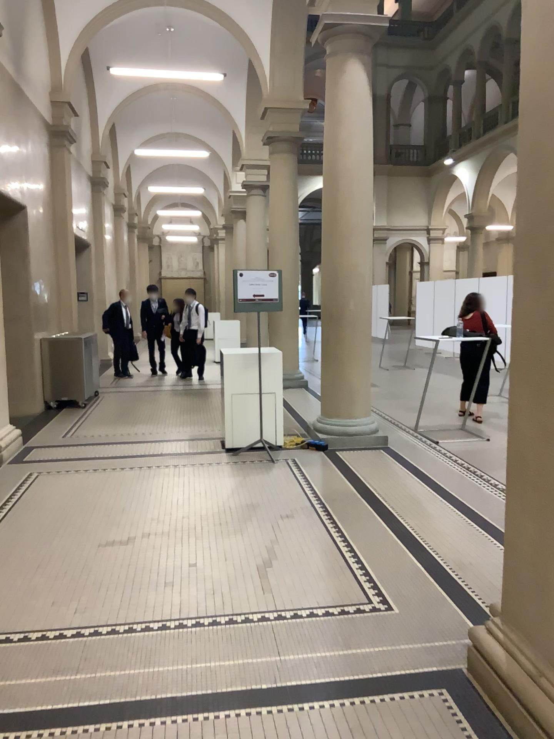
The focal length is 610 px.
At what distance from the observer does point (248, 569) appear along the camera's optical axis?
3484 mm

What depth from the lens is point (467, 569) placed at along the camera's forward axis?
11.3 ft

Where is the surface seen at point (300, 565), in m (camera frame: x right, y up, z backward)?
(0.14, -1.17, -3.52)

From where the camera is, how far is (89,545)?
3807 mm

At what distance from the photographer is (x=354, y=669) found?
2.55m

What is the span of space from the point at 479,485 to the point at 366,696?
9.14 feet

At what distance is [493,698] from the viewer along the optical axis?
7.59 feet

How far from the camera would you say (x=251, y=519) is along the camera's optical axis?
426 cm

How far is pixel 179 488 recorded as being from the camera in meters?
4.95

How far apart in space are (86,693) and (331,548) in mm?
1736

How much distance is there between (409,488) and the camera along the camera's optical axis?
15.9ft

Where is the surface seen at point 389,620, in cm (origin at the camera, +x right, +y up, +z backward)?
(54, -123, -292)

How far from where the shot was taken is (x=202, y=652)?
8.79ft

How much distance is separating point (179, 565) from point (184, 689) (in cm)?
111

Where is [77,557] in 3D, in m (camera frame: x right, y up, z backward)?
(-1.18, -1.16, -3.64)
